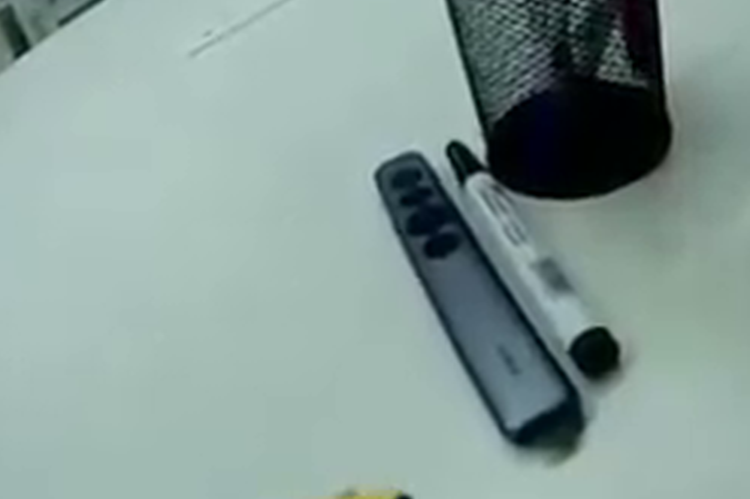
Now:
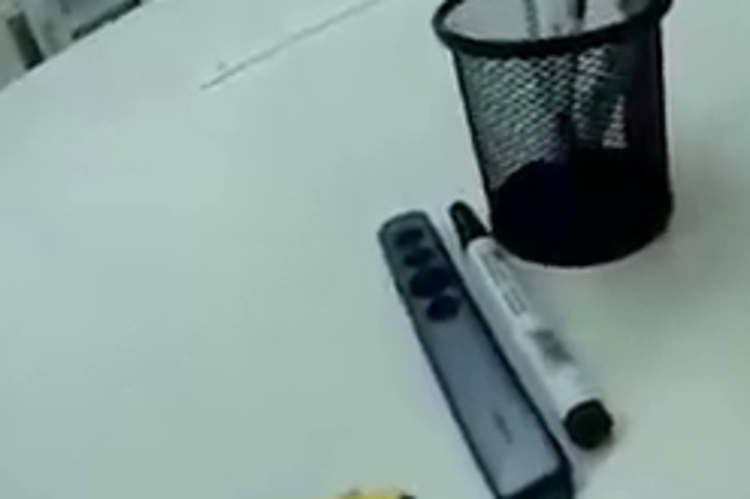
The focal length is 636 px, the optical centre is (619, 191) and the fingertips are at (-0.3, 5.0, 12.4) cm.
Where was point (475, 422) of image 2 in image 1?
[479, 356]
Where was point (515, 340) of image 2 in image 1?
[517, 272]
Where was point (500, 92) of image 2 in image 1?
[492, 19]
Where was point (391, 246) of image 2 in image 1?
[388, 187]
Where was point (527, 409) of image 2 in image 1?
[532, 341]
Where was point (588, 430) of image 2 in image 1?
[594, 358]
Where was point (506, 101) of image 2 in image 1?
[499, 28]
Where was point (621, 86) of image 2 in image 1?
[615, 9]
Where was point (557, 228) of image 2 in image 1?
[555, 161]
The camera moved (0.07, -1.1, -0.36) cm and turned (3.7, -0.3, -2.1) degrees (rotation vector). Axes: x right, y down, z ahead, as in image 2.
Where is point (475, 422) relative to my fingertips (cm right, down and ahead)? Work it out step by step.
Same point in image 1: (479, 356)
Lens distortion: too large to triangulate
Estimated depth ≈ 18.2 cm
Right of the camera ≈ -4.4 cm
Down from the camera ≈ 7.0 cm
From the fingertips = (right, down, depth) - fingertips = (-4.4, 7.0, 18.2) - (-0.3, 5.0, 12.4) = (-4.1, 2.0, 5.8) cm
Between the fingers? no
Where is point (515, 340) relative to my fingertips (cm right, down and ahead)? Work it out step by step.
Same point in image 1: (517, 272)
Lens distortion: too large to triangulate
Estimated depth ≈ 20.9 cm
Right of the camera = (x - centre x) × depth / focal length = (515 - 619) × 20.9 / 636 = -3.4 cm
Down from the camera = (y - centre y) × depth / focal length = (340 - 191) × 20.9 / 636 = 4.9 cm
From the fingertips = (right, down, depth) - fingertips = (-3.4, 4.9, 20.9) - (-0.3, 5.0, 12.4) = (-3.1, -0.1, 8.5) cm
Between the fingers? no
